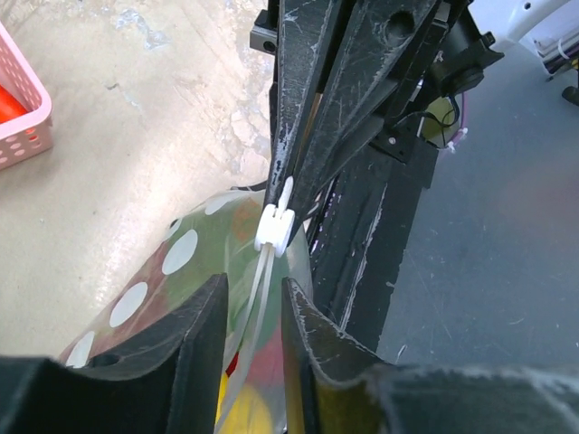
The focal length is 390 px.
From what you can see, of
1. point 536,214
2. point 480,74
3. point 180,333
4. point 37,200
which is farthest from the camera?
point 536,214

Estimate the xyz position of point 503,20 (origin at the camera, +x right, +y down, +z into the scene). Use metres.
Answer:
(0.210, -0.193, 0.389)

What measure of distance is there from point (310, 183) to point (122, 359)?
3.15 inches

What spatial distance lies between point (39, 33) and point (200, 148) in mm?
195

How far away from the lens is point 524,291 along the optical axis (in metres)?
0.545

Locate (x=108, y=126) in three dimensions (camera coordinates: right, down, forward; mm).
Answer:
(-184, -92, 386)

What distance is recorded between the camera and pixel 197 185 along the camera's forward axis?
0.409 m

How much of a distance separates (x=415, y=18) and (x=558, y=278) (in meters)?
0.601

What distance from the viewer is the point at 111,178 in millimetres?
375

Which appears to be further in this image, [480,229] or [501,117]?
[501,117]

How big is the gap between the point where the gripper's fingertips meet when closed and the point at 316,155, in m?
0.054

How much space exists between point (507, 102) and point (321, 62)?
2.045ft

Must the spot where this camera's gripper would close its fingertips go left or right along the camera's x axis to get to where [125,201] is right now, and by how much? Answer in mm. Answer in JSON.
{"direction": "left", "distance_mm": 147}

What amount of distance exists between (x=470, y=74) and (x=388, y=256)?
8.63 inches

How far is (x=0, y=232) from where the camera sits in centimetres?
32.6

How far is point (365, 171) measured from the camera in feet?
1.616

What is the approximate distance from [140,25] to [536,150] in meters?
0.604

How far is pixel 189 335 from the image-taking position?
0.086 meters

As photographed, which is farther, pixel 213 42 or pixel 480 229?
pixel 480 229

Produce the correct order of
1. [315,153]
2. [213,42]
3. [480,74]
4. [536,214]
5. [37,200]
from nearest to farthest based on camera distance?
[315,153] < [37,200] < [480,74] < [213,42] < [536,214]

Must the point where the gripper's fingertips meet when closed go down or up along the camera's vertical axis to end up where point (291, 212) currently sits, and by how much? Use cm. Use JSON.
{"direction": "up", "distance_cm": 2.7}

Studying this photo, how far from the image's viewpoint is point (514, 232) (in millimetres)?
566

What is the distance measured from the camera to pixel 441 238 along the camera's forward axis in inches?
20.12

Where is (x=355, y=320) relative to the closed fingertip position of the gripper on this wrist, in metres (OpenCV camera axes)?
(0.085, 0.089, 0.286)

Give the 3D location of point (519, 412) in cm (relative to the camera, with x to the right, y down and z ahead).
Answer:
(1.8, 1.5, 3.1)

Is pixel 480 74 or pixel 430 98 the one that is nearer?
pixel 480 74

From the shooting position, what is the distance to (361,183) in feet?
1.594
